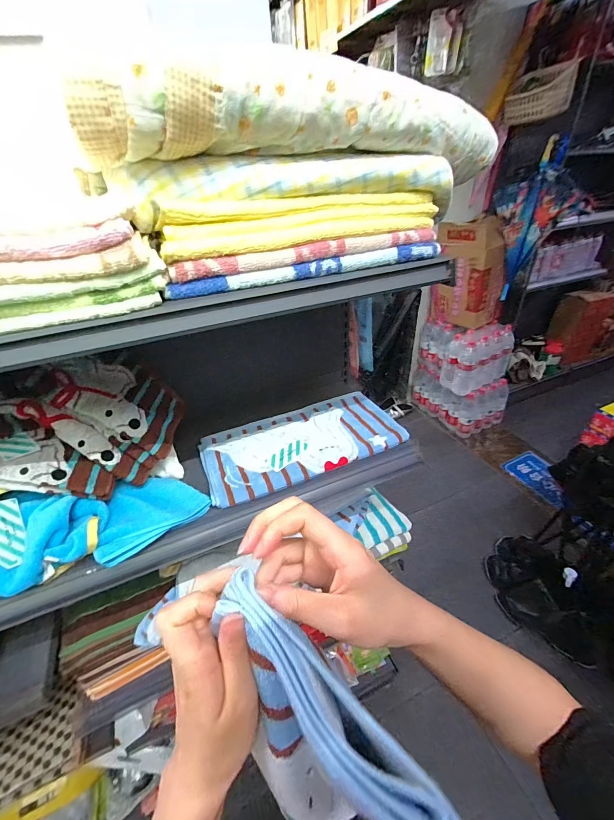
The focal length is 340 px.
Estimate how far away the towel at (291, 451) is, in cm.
63.8
